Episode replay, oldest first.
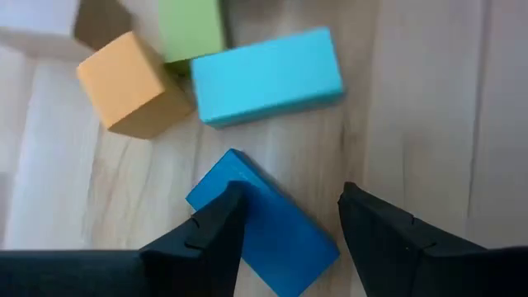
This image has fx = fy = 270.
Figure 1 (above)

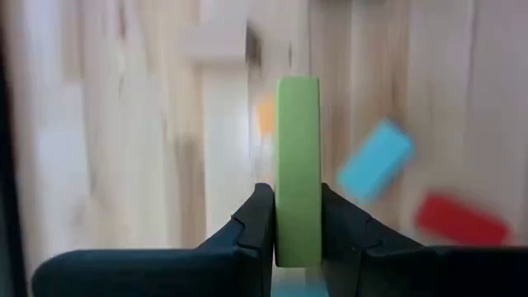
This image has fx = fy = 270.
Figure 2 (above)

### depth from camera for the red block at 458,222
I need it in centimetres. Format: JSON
{"result_cm": 20.0}

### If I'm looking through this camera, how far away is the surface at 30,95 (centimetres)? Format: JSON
{"result_cm": 28.1}

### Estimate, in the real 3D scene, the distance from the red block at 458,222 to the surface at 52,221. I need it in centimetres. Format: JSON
{"result_cm": 39.5}

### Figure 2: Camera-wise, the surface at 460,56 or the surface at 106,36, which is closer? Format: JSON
{"result": "surface at 460,56"}

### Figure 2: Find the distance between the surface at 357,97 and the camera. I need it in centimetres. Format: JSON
{"result_cm": 21.8}

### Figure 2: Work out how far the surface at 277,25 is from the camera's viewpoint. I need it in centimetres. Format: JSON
{"result_cm": 22.5}

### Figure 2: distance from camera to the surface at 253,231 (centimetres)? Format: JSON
{"result_cm": 6.6}

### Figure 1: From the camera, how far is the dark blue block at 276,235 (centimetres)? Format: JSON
{"result_cm": 9.4}

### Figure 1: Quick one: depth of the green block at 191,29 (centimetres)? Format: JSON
{"result_cm": 9.9}

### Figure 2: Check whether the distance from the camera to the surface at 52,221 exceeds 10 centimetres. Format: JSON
{"result": true}

